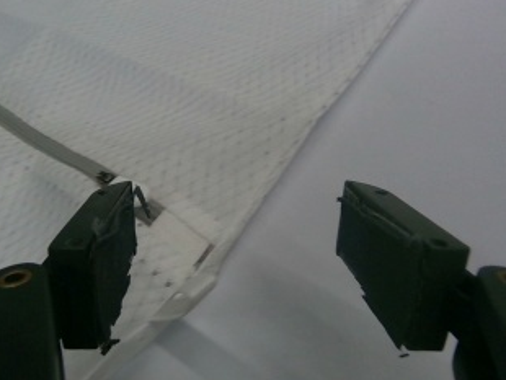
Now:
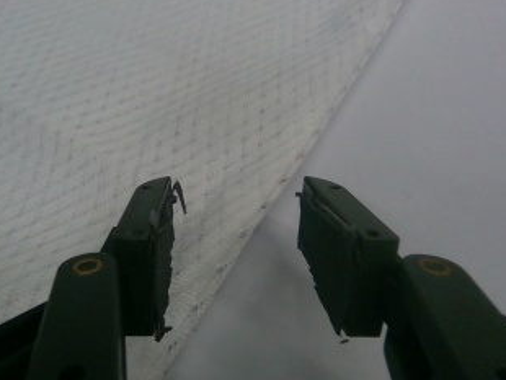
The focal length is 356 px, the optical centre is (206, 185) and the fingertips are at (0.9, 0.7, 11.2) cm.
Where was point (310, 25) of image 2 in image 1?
[351, 6]
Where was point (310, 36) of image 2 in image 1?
[350, 13]
